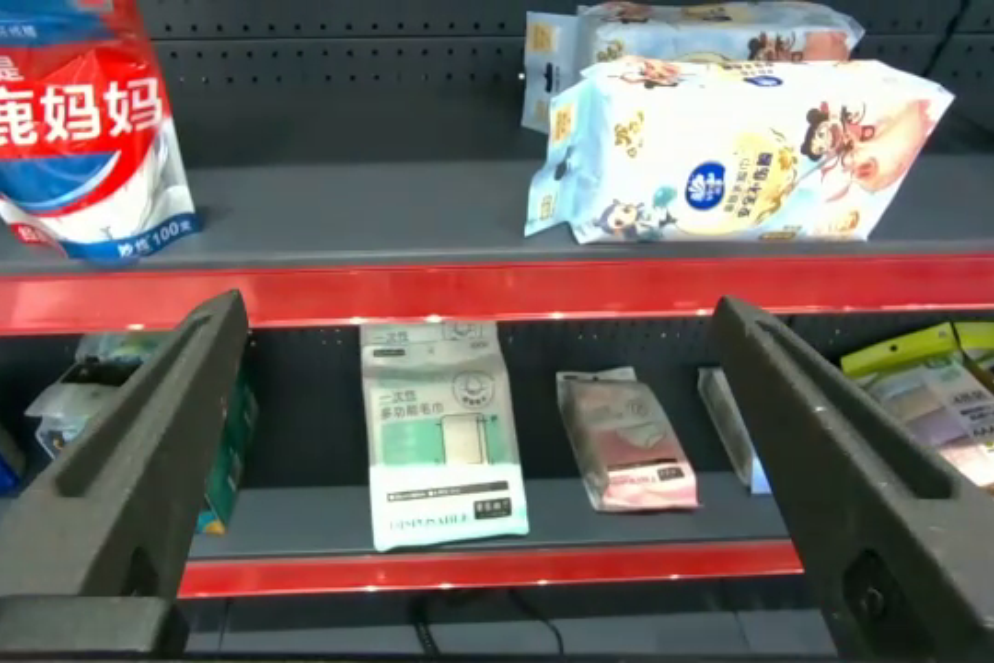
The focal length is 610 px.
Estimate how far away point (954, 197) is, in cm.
45.5
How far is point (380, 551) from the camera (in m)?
0.657
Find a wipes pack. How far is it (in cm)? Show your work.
Position in the image: (735, 150)
Edges: (548, 149), (916, 154)
Size in the image = √((916 − 548)² + (154 − 149)²) = 368 px
Physical size ≈ 23.4 cm
Distance = focal length × physical size / size in the image = 610 × 23.4 / 368 = 38.8 cm
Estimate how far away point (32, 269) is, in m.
0.397
